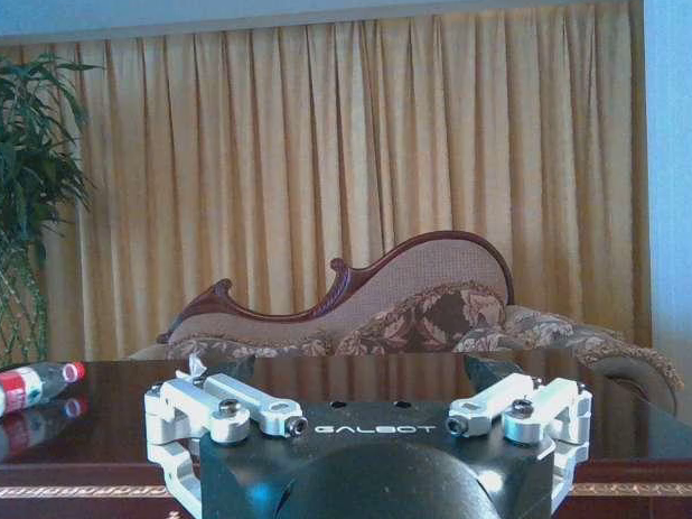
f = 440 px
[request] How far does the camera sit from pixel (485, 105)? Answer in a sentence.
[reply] The estimated depth of pixel (485, 105) from the camera is 8.4 feet.
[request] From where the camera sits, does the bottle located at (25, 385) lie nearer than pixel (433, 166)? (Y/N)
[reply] Y.
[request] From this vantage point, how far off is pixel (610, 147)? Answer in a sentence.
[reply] Judging by eye, pixel (610, 147) is 8.4 feet from the camera.
